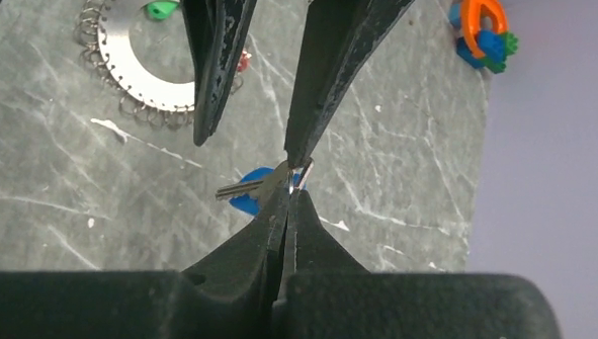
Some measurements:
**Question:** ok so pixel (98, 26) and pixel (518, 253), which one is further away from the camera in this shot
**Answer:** Pixel (518, 253) is further away.

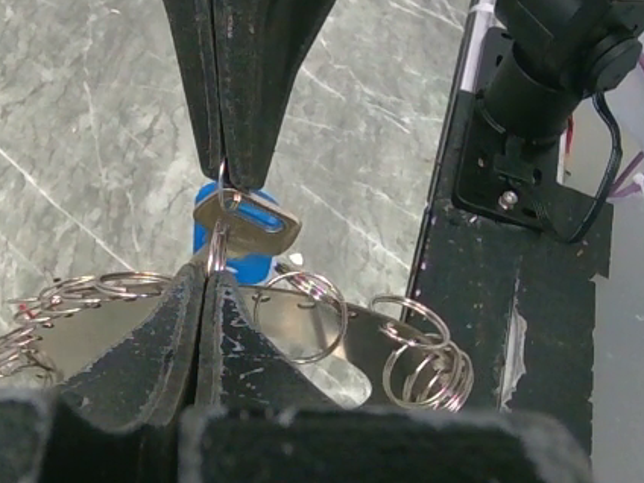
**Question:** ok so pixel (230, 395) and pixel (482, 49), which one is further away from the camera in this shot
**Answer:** Pixel (482, 49) is further away.

